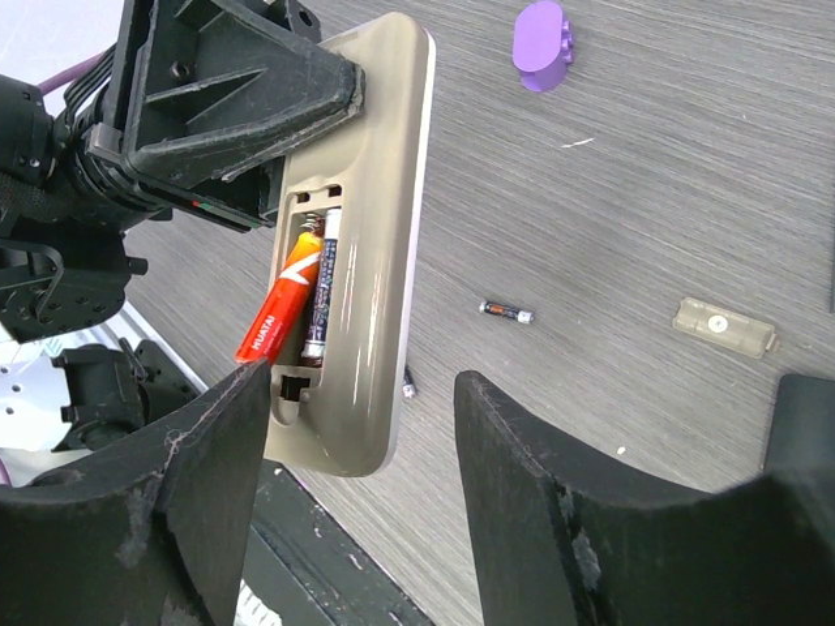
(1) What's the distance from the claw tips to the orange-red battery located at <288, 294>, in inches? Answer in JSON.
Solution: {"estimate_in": 1.2}
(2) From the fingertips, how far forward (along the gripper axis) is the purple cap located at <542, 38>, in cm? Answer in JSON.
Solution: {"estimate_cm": 37.7}
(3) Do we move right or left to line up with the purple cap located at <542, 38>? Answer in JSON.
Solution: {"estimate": "right"}
